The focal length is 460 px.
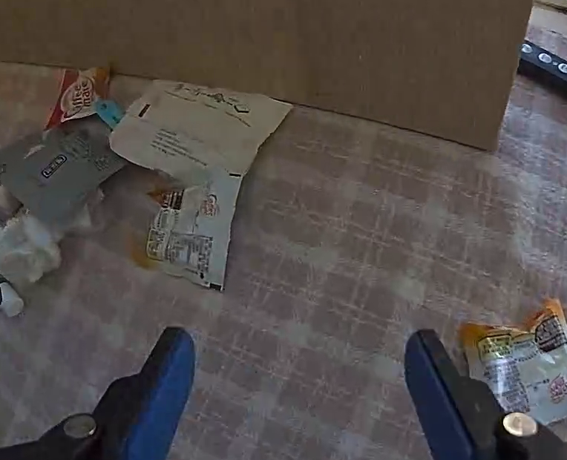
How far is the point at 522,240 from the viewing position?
18.4cm

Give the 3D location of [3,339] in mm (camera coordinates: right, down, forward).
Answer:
(-166, 66, 229)

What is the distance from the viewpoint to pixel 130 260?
8.91 inches

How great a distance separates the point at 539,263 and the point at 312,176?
0.376ft

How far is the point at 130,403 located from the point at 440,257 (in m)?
0.15

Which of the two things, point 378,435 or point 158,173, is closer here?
point 378,435

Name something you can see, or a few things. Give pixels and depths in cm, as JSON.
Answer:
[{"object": "orange-and-white snack packet", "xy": [528, 373], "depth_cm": 15.8}, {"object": "power strip", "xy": [561, 73], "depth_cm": 19.6}]

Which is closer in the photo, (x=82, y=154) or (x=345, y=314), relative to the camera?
(x=345, y=314)

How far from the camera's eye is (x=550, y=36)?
211 mm

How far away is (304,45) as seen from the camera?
0.640ft

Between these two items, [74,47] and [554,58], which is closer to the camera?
[554,58]

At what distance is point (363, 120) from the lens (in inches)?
8.82

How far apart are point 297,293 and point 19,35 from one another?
10.76 inches

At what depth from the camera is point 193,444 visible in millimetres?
185

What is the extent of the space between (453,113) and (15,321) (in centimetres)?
26.1

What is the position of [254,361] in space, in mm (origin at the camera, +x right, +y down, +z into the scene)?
(-13, 57, 193)

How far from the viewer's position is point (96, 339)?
215mm

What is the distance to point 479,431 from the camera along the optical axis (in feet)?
0.24
